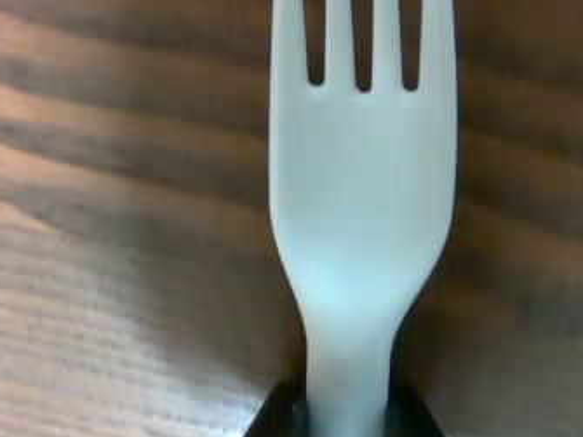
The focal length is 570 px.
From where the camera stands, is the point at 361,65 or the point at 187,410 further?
the point at 187,410

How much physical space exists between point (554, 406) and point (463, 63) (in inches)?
2.32

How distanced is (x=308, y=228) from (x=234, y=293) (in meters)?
0.019

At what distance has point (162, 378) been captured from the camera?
0.333 ft

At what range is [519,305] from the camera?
0.283ft

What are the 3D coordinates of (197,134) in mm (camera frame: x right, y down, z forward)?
(-14, -12, 85)

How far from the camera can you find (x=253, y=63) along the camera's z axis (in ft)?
0.263

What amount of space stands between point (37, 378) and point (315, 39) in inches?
3.07

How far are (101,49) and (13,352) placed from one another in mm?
57

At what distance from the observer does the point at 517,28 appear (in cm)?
7.3

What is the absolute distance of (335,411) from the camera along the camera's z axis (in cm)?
9.1

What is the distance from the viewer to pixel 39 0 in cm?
8.2

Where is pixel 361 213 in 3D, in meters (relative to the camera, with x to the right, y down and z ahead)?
(0.010, -0.001, 0.081)

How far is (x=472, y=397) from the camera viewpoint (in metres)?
0.093

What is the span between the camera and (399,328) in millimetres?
91

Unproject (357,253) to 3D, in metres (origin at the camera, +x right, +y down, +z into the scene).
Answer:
(0.010, 0.005, 0.082)

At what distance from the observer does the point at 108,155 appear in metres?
0.089

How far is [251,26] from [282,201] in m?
0.025

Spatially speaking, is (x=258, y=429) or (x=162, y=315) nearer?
(x=258, y=429)

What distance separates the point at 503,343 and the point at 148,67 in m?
0.069
